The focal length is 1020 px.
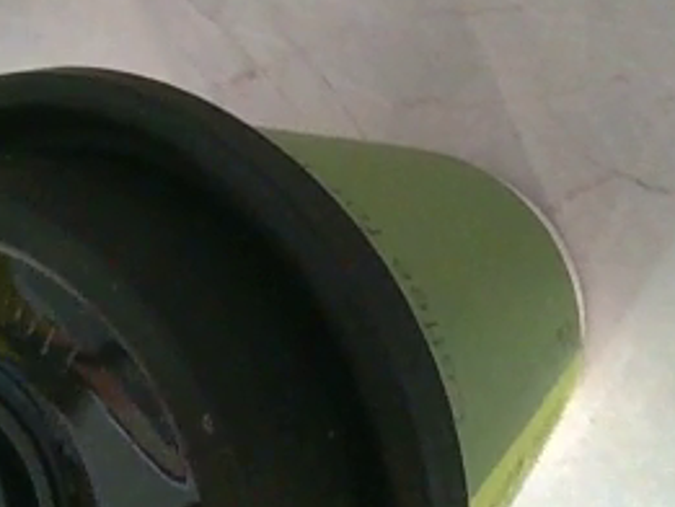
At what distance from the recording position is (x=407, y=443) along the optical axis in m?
0.09

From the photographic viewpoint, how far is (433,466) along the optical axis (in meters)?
0.09

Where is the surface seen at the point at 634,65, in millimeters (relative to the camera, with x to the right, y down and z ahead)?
(54, -34, 184)

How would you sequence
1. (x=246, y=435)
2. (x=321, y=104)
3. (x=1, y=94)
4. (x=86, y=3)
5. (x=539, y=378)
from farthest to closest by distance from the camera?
(x=86, y=3), (x=321, y=104), (x=539, y=378), (x=1, y=94), (x=246, y=435)

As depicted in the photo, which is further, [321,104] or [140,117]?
[321,104]

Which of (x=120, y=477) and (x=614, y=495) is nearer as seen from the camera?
(x=120, y=477)

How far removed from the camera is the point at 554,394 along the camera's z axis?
6.87 inches

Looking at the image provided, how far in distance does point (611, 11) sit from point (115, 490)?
13.3cm

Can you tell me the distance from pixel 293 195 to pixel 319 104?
12.5cm

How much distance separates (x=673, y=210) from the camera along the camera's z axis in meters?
0.18

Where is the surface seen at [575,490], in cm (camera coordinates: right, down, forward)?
(4.5, 4.5, 19.4)

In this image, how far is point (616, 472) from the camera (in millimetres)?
190

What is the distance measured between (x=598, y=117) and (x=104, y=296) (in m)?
0.13

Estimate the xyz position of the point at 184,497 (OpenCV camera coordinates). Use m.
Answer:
(-0.013, 0.021, 0.087)

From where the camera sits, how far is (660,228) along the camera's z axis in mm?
183

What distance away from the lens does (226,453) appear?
0.267 feet

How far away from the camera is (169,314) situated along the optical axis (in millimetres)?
84

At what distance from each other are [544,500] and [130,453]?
0.12 meters

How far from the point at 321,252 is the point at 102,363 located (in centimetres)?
2.2

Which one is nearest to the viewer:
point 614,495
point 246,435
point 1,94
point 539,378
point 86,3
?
point 246,435

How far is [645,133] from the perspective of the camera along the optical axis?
0.18 metres

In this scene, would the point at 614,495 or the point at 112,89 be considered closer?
the point at 112,89

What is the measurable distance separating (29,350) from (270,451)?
2.7 cm
